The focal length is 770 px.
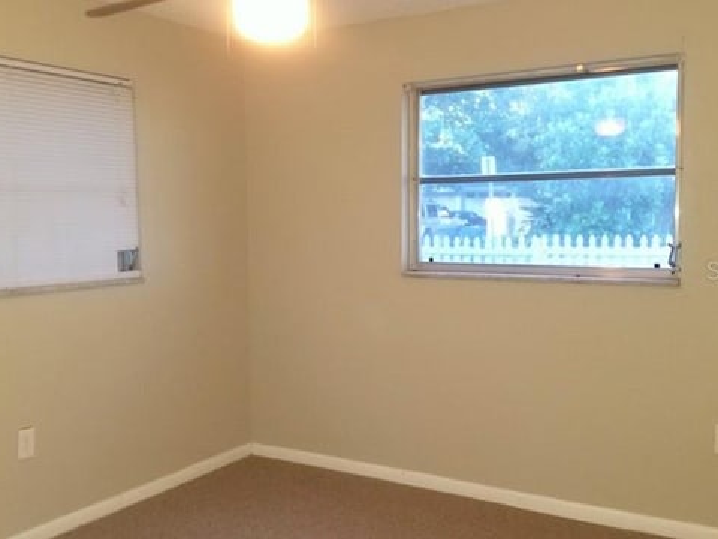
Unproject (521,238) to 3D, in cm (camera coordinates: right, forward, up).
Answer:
(73, 350, 14)

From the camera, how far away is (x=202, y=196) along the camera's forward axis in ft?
12.7

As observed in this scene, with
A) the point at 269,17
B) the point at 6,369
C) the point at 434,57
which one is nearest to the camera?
the point at 269,17

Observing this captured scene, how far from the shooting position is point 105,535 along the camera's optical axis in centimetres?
319

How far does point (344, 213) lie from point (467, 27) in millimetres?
1045

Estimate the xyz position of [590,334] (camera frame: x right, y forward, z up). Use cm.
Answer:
(98, 330, -28)

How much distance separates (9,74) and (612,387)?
272cm

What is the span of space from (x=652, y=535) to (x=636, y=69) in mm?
1899

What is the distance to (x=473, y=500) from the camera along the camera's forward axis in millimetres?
3568

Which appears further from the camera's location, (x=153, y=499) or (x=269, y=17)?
(x=153, y=499)

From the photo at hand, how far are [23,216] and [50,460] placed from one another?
101 centimetres

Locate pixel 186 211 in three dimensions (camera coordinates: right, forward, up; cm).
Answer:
(-85, 378, 28)

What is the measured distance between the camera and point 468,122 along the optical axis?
141 inches

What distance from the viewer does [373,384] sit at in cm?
385

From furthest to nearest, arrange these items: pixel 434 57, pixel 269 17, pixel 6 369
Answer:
1. pixel 434 57
2. pixel 6 369
3. pixel 269 17

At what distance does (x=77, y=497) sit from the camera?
328 cm

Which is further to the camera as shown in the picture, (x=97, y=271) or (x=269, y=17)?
(x=97, y=271)

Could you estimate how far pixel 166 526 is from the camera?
3.29 m

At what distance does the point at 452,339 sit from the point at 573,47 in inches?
54.4

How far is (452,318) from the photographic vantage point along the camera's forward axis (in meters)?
3.61

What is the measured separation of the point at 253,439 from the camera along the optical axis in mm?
4230

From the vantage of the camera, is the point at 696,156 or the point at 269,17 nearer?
the point at 269,17

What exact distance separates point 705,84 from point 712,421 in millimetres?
1311
